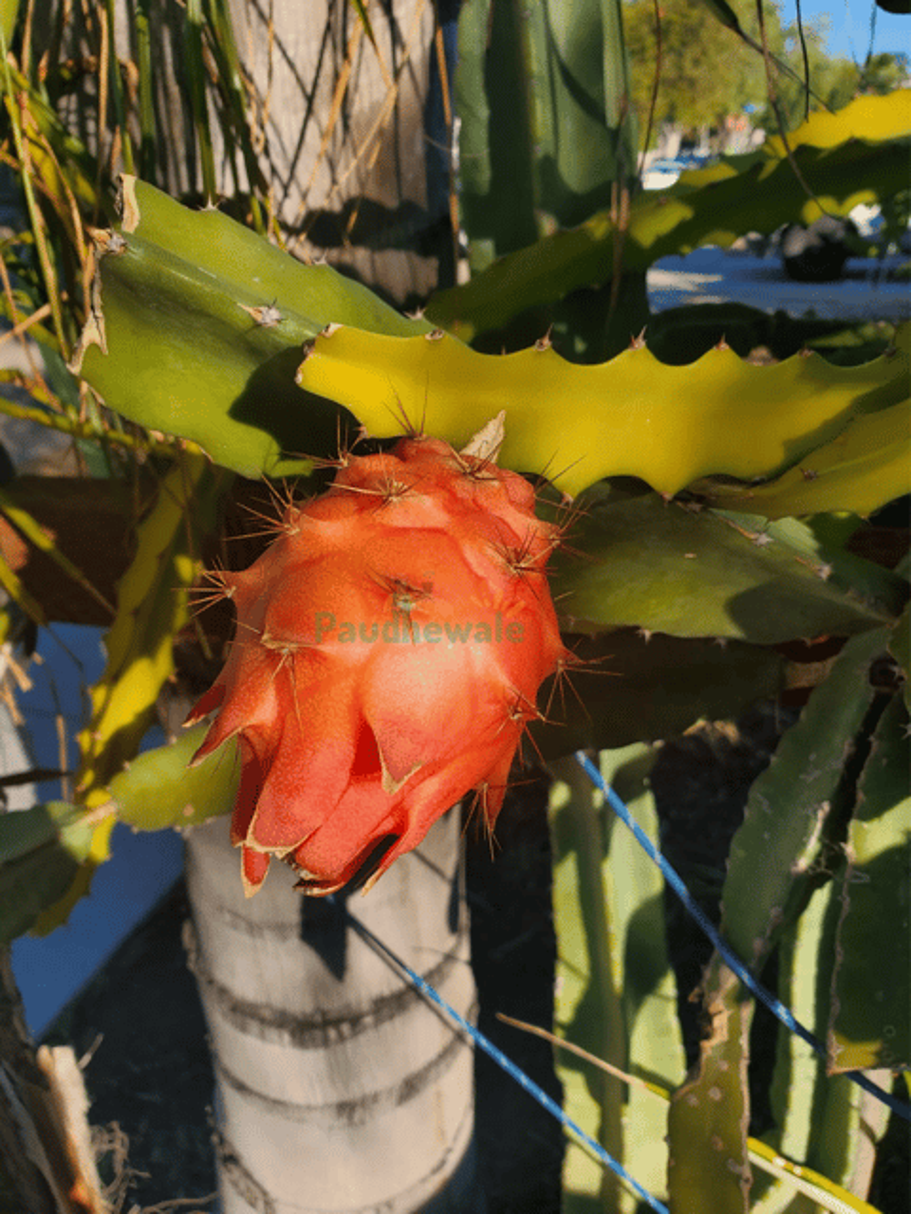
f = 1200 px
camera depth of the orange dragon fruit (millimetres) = 257
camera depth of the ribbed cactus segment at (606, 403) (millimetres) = 328
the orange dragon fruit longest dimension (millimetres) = 115
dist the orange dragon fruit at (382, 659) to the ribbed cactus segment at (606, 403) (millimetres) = 113
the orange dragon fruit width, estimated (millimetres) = 74
